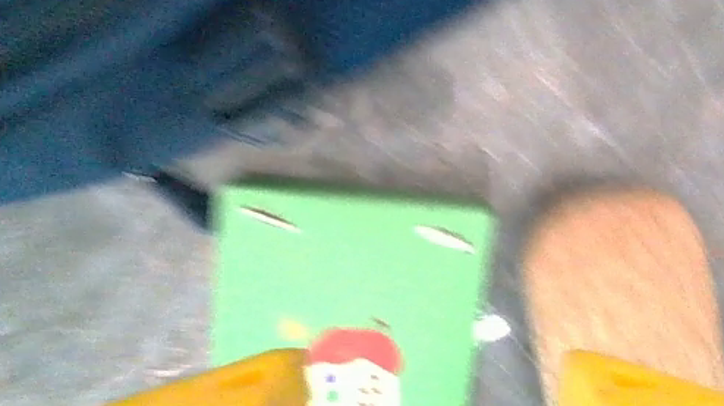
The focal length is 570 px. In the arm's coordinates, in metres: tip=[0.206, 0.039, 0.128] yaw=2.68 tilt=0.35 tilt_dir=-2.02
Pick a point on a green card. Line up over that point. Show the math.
Green card: at (348, 298)
Going straight down, the gripper lands at: (437, 238)
Error right in the image ≈ -0.030 m
Error up in the image ≈ -0.021 m
Image right, in the arm's axes = (cos(yaw), sin(yaw)) = (cos(2.68), sin(2.68)) = (-0.895, 0.445)
Image up, in the arm's axes = (-sin(yaw), cos(yaw)) = (-0.445, -0.895)
Move = error right * image right + error up * image up = -0.030 * (-0.895, 0.445) + (-0.021) * (-0.445, -0.895) = (0.036, 0.005) m
New position = tip + move = (0.206, 0.039) + (0.036, 0.005) = (0.242, 0.044) m
Length of the move = sqrt(0.036^2 + 0.005^2) = 0.036 m
Lined up already (within 0.02 m)? 0.036 >= 0.02, so no
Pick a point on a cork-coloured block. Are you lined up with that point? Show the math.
Cork-coloured block: at (622, 282)
Going straight down, the gripper lands at: (437, 238)
Error right in the image ≈ 0.058 m
Error up in the image ≈ -0.010 m
Image right, in the arm's axes = (cos(yaw), sin(yaw)) = (cos(2.68), sin(2.68)) = (-0.895, 0.445)
Image up, in the arm's axes = (-sin(yaw), cos(yaw)) = (-0.445, -0.895)
Move = error right * image right + error up * image up = 0.058 * (-0.895, 0.445) + (-0.010) * (-0.445, -0.895) = (-0.047, 0.035) m
New position = tip + move = (0.206, 0.039) + (-0.047, 0.035) = (0.159, 0.074) m
Length of the move = sqrt((-0.047)^2 + 0.035^2) = 0.059 m
Lined up (within 0.02 m)? 0.059 >= 0.02, so no
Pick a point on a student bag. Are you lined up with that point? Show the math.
Student bag: at (181, 3)
Going straight down, the gripper lands at: (437, 238)
Error right in the image ≈ -0.068 m
Error up in the image ≈ 0.071 m
Image right, in the arm's axes = (cos(yaw), sin(yaw)) = (cos(2.68), sin(2.68)) = (-0.895, 0.445)
Image up, in the arm's axes = (-sin(yaw), cos(yaw)) = (-0.445, -0.895)
Move = error right * image right + error up * image up = -0.068 * (-0.895, 0.445) + 0.071 * (-0.445, -0.895) = (0.029, -0.094) m
New position = tip + move = (0.206, 0.039) + (0.029, -0.094) = (0.235, -0.055) m
Length of the move = sqrt(0.029^2 + (-0.094)^2) = 0.098 m
Lined up (within 0.02 m)? 0.098 >= 0.02, so no
